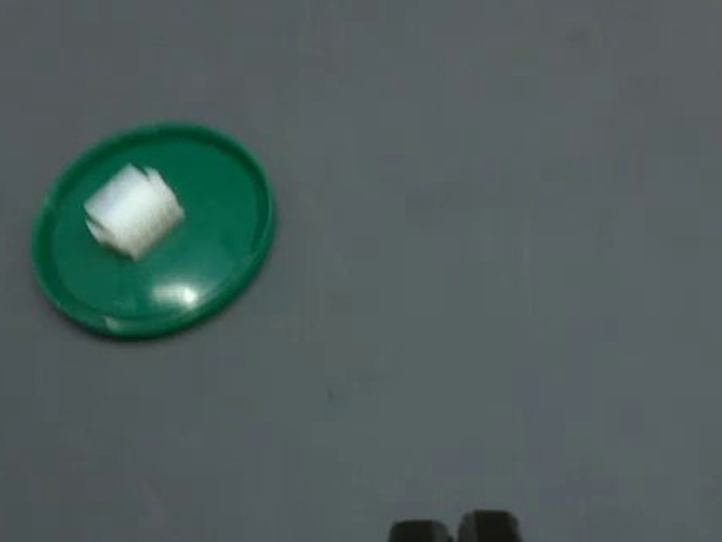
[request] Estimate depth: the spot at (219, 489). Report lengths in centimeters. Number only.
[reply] 32
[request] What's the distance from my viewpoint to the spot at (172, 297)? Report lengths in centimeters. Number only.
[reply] 36
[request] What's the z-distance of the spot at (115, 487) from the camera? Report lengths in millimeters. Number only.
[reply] 329
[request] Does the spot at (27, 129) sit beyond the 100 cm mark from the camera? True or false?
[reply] False.
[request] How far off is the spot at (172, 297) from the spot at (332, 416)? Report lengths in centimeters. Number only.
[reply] 7
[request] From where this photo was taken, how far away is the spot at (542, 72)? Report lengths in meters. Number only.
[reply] 0.39
